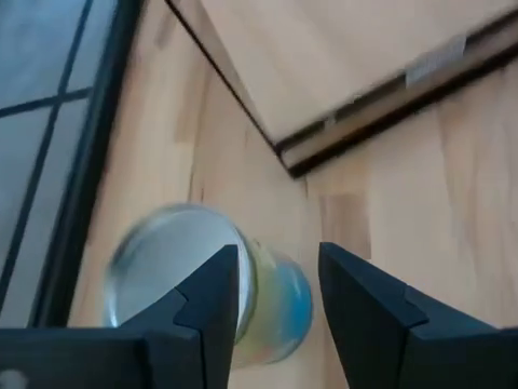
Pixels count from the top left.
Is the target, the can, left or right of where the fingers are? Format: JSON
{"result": "left"}

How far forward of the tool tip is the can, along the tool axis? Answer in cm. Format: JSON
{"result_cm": 3.2}

